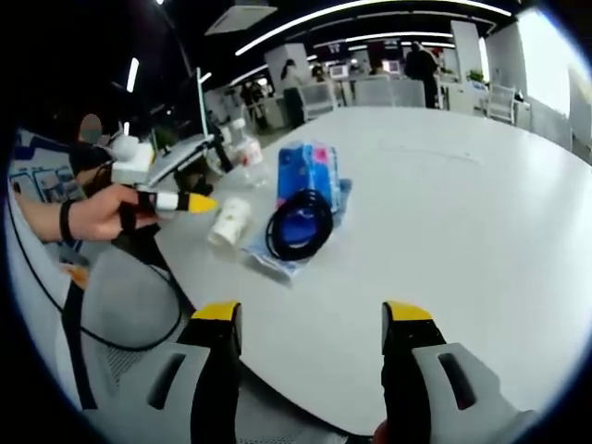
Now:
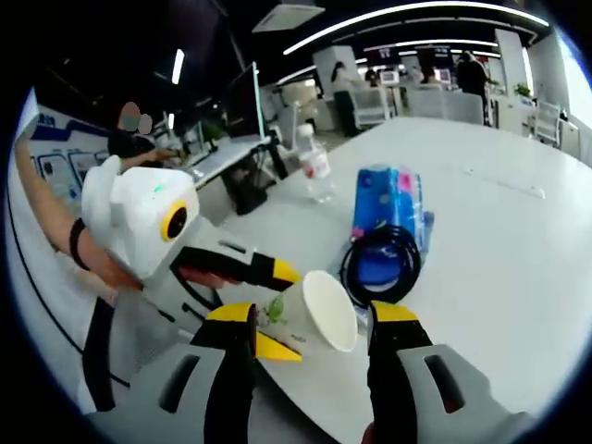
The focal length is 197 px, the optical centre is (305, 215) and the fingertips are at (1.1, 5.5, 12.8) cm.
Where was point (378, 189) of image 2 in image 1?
[296, 163]
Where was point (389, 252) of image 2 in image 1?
[307, 214]
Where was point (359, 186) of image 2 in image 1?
[280, 163]
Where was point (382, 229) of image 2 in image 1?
[299, 195]
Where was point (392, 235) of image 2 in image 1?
[309, 199]
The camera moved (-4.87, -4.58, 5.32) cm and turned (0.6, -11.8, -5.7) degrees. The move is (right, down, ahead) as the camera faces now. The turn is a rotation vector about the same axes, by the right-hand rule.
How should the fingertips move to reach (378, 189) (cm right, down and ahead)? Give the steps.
Match in image 1: (296, 163)
Lens distortion: too large to triangulate
Depth ≈ 28.8 cm
Right of the camera ≈ 11.3 cm
Down from the camera ≈ -4.1 cm
Offset = (right, down, depth) − fingertips = (11.3, -4.1, 28.8) − (1.1, 5.5, 12.8) = (10.2, -9.6, 16.0) cm
Would closing now pinch that exact spot? no
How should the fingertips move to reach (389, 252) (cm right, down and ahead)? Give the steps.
Match in image 1: (307, 214)
Lens distortion: too large to triangulate
Depth ≈ 24.4 cm
Right of the camera ≈ 11.3 cm
Down from the camera ≈ 5.0 cm
Offset = (right, down, depth) − fingertips = (11.3, 5.0, 24.4) − (1.1, 5.5, 12.8) = (10.2, -0.5, 11.6) cm
Would closing now pinch that exact spot? no
